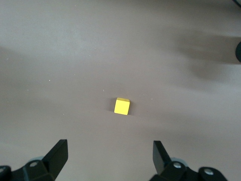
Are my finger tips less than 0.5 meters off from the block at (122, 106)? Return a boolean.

True

